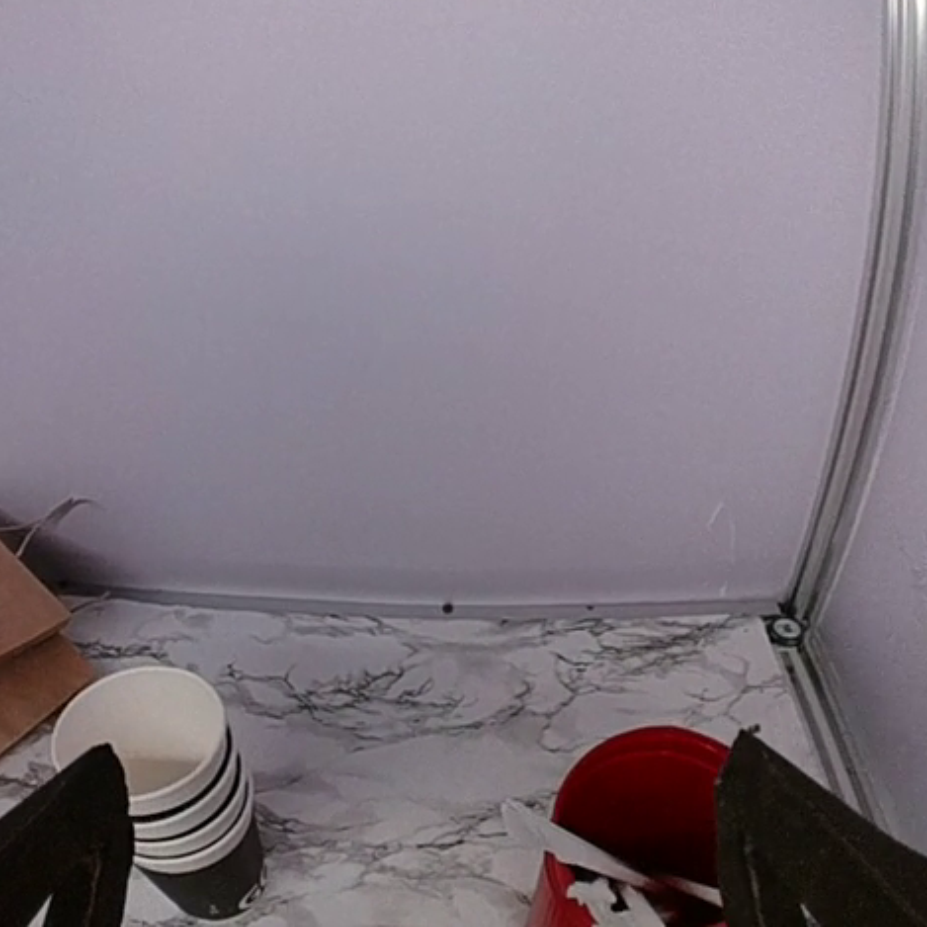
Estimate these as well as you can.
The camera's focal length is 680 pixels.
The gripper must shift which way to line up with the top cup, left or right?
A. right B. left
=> B.
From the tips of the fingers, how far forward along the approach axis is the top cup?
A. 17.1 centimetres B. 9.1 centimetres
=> A.
